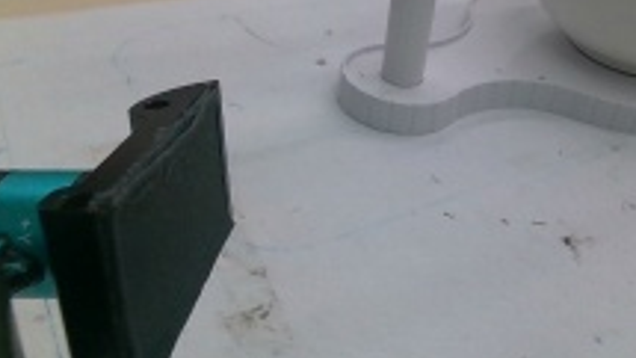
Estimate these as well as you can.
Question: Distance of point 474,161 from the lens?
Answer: 0.276m

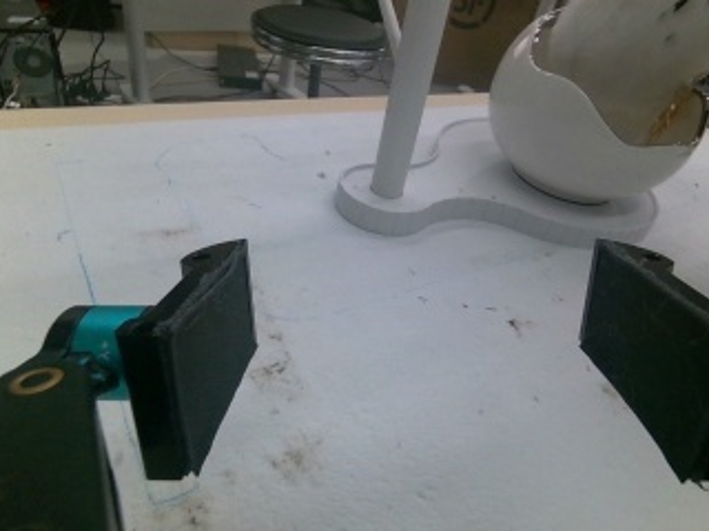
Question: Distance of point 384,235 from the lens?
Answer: 0.278m

